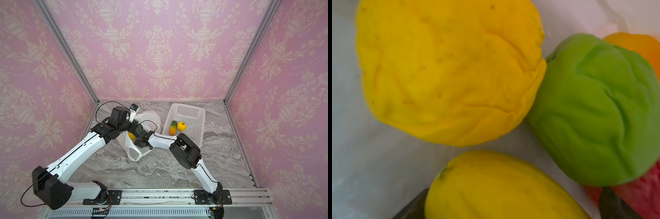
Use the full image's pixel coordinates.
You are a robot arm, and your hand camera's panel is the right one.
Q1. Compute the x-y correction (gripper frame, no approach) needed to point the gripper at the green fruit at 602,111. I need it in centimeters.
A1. Move 3.7 cm right and 5.0 cm up to align with the green fruit at 602,111.

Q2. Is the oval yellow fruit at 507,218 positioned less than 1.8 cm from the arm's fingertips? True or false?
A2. False.

